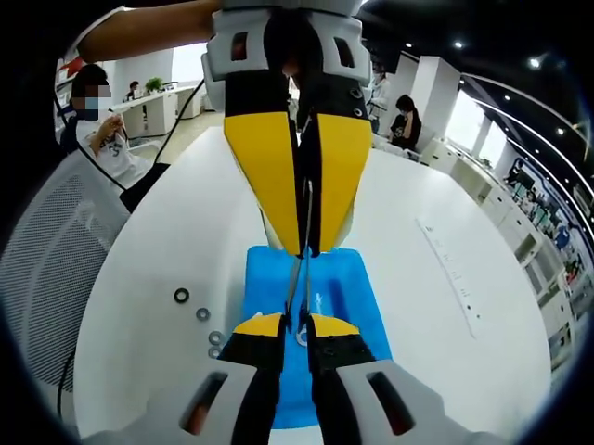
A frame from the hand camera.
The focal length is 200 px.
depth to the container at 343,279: 22.3 centimeters
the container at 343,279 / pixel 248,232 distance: 14.8 centimeters
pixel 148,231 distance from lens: 23.5 centimeters
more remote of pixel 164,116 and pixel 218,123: Pixel 218,123
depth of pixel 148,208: 26.8 centimeters
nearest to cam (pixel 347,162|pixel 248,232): Pixel 347,162
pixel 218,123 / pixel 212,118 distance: 55.5 centimeters
